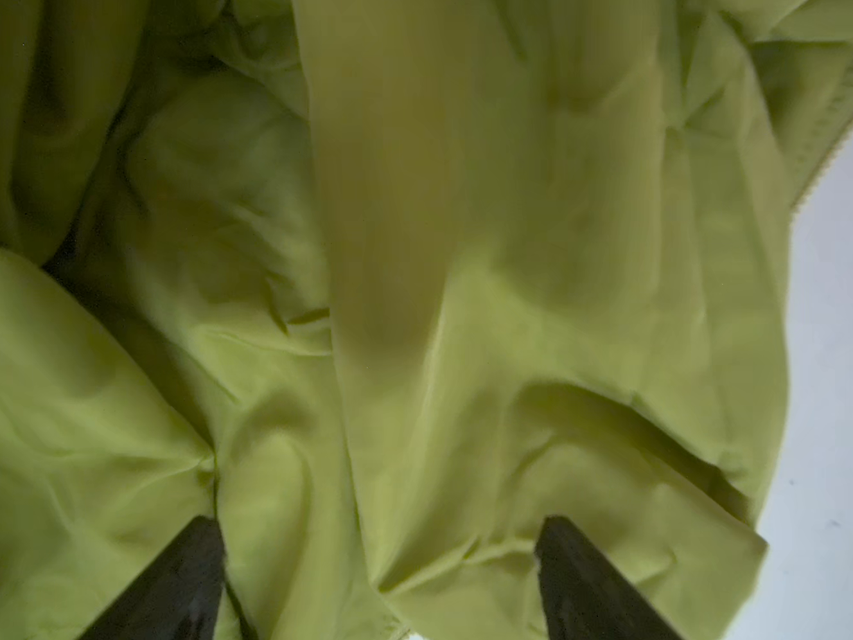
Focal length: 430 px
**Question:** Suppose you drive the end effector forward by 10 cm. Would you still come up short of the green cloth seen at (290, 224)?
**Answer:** No

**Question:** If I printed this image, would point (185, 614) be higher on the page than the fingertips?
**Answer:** No

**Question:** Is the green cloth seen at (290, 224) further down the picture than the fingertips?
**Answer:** No

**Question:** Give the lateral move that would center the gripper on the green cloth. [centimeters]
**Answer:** left 2.8

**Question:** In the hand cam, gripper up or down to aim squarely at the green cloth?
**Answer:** up

